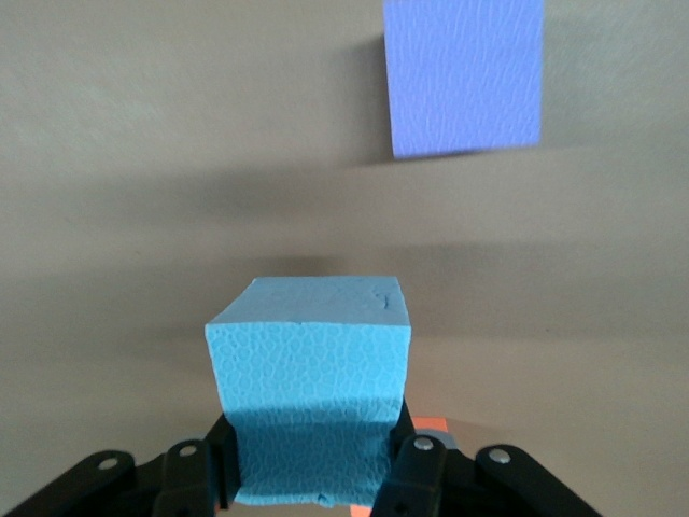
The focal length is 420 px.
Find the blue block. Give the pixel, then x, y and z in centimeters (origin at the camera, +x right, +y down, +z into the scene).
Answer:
[311,377], at (-1.1, 3.5, 12.5)

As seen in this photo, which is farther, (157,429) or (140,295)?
(157,429)

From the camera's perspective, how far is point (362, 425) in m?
0.13

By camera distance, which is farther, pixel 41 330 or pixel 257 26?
pixel 41 330

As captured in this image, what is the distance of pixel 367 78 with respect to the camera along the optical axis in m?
0.22

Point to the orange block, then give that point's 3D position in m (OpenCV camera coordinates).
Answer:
[431,421], at (0.058, 0.112, 0.288)

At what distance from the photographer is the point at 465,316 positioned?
26.1 cm

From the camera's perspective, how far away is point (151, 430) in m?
0.31

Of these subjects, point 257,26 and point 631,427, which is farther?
point 631,427

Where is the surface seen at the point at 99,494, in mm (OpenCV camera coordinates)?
(-58, 55, 97)

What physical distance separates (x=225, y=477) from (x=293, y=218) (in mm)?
159

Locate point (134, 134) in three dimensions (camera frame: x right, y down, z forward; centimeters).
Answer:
(-12.6, -7.4, 24.4)

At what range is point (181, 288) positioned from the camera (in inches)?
10.74

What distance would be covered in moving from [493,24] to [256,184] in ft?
0.49

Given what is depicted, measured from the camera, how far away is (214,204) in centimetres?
25.3

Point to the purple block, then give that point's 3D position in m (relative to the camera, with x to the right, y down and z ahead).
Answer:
(463, 77), at (0.046, -0.073, 0.166)

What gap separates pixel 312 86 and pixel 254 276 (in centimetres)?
11.9

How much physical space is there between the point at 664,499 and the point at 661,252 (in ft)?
0.61

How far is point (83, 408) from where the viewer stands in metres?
0.31

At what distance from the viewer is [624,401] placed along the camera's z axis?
270 millimetres
